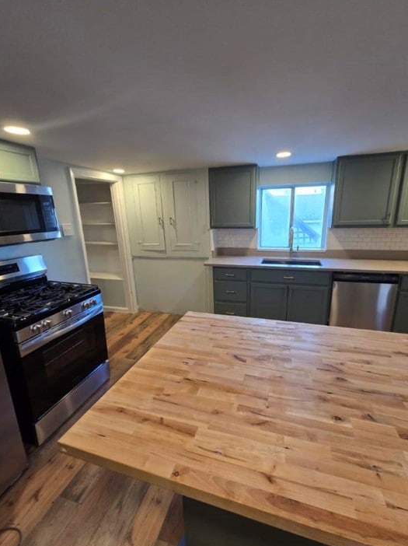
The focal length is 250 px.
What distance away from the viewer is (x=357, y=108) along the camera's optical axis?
1.41 meters

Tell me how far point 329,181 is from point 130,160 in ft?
7.68

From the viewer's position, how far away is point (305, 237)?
3316mm

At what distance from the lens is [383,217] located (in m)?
2.70

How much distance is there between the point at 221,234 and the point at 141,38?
110 inches

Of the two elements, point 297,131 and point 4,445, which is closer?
point 4,445

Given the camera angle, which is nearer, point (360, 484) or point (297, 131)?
point (360, 484)

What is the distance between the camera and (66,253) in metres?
2.68

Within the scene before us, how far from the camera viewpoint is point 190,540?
982mm

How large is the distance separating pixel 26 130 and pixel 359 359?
2334 mm

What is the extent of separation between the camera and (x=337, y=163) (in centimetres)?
274

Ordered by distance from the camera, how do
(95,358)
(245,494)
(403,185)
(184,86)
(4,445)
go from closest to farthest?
1. (245,494)
2. (184,86)
3. (4,445)
4. (95,358)
5. (403,185)

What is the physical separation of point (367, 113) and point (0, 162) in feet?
8.15

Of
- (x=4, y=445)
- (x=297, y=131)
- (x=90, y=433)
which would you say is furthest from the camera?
(x=297, y=131)

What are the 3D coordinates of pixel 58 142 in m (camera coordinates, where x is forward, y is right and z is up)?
(1.94, -1.12, 1.00)

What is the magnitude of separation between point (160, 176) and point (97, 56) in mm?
2479

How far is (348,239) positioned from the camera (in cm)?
307

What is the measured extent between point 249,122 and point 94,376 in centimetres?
230

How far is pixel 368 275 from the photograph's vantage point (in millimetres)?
2593

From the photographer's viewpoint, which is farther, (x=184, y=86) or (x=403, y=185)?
(x=403, y=185)

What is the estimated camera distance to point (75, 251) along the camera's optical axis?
2.80m

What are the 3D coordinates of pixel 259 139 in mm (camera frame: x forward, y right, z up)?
(1975, 441, 1058)

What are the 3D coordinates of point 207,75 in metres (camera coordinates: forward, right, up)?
(1.06, 0.01, 0.84)
